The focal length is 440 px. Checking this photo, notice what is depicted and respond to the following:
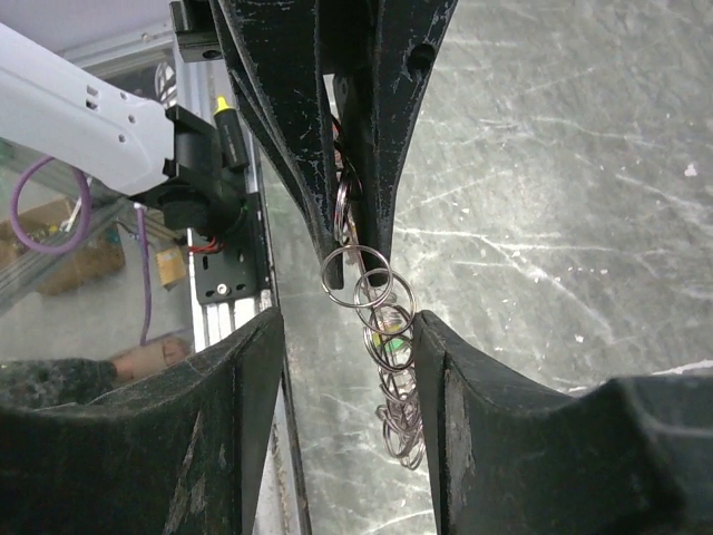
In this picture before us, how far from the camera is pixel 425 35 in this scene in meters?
0.101

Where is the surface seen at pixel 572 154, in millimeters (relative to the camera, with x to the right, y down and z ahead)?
(215, -114, 452)

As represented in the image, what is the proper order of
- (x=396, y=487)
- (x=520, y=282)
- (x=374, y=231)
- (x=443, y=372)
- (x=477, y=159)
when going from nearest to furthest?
(x=443, y=372) < (x=374, y=231) < (x=396, y=487) < (x=520, y=282) < (x=477, y=159)

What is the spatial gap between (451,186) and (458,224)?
0.140 feet

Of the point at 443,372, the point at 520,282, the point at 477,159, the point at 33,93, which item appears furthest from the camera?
the point at 477,159

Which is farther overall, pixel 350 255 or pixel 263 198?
pixel 263 198

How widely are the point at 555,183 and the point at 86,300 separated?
54.3 cm

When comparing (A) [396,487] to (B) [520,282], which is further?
(B) [520,282]

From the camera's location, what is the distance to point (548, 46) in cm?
48.5

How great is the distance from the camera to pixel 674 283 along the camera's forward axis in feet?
1.338

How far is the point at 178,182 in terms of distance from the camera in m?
0.351

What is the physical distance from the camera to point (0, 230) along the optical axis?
0.539m

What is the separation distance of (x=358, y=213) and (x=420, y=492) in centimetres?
34.2

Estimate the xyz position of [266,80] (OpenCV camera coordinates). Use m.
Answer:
(-0.023, -0.042, 0.101)

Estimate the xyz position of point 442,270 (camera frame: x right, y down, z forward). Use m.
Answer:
(0.079, 0.006, 0.444)

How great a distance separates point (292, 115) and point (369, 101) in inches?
0.84

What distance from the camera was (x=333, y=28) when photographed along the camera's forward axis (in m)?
0.122

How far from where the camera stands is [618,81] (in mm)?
463

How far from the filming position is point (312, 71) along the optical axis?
102 millimetres

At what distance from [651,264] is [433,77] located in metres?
0.301

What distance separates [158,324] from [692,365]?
21.21 inches

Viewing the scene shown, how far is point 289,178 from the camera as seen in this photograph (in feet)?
0.525

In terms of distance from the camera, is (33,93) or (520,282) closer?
(33,93)
